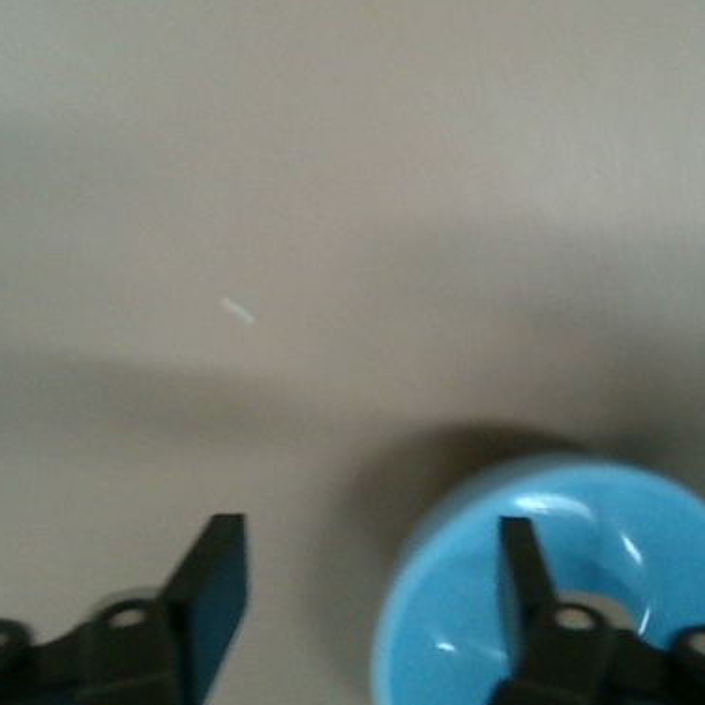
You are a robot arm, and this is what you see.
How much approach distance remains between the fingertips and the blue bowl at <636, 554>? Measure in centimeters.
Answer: ~9 cm
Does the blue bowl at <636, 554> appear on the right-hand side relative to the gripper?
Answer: Yep
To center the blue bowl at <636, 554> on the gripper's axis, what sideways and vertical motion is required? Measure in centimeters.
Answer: Right: 9 cm and down: 4 cm
